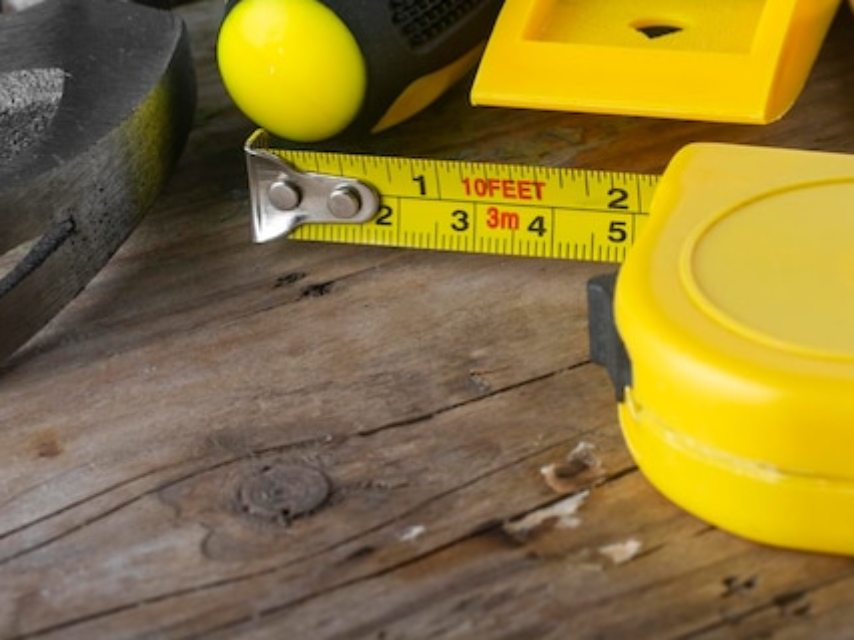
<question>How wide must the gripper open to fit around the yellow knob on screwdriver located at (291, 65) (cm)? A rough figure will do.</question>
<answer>2 cm.</answer>
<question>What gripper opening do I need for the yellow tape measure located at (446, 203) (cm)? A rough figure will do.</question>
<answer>1 cm.</answer>
